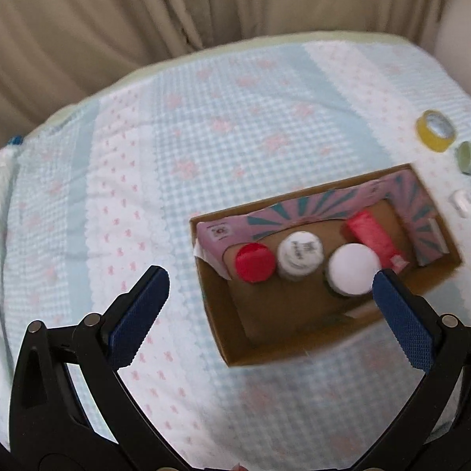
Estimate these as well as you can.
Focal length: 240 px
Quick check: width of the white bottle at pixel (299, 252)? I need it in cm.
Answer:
5.3 centimeters
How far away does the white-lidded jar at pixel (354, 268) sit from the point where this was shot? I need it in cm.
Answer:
28.4 centimeters
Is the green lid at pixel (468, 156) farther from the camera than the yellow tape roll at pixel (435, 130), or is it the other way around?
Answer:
the yellow tape roll
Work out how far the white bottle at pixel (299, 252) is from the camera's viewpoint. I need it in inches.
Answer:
9.7 inches
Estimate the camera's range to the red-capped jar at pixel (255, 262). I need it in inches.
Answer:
11.7 inches
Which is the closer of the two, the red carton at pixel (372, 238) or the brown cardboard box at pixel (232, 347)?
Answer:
the brown cardboard box
